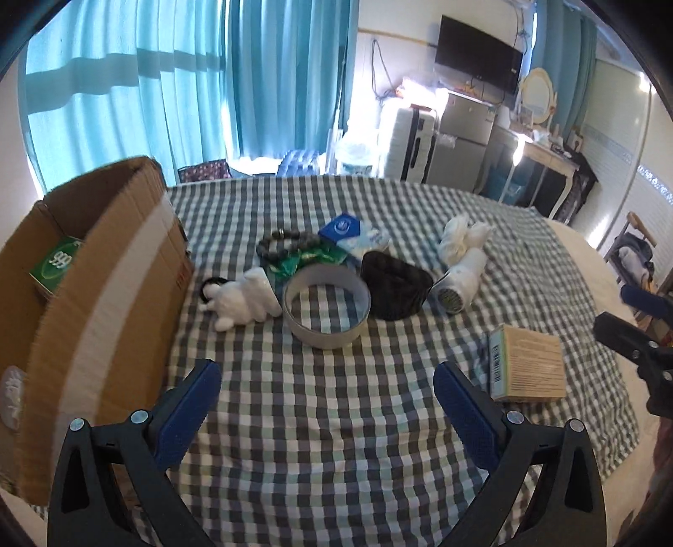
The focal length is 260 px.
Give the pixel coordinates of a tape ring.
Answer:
[325, 309]

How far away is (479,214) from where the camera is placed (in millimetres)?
383

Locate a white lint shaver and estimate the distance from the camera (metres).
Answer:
(458, 282), 0.242 metres

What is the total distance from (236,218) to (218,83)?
5.587ft

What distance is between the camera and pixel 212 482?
0.15 metres

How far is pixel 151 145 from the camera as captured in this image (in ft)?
2.73

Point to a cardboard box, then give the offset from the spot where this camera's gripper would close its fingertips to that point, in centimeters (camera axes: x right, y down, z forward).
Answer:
(105, 269), offset (-14.1, -4.7, -1.0)

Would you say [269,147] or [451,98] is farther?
[269,147]

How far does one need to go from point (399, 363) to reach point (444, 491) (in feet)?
0.42

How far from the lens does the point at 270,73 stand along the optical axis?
132.8cm

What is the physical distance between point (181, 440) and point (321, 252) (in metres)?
0.24

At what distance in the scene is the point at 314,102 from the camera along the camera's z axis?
1499 millimetres

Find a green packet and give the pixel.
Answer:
(55, 265)

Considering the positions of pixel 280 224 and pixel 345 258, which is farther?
pixel 280 224

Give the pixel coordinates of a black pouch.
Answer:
(396,290)

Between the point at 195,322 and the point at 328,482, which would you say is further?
the point at 195,322

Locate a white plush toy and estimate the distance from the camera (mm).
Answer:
(244, 301), 230 mm

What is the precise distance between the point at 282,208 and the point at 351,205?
0.10 metres

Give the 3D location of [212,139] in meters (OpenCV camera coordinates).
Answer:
(-0.787, -1.021, 1.449)

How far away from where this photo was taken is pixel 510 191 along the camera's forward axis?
5.028 ft

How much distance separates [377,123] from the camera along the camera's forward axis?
1.56 meters

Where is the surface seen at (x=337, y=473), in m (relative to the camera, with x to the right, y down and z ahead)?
(0.008, 0.141, 0.160)

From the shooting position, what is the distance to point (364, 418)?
193 mm
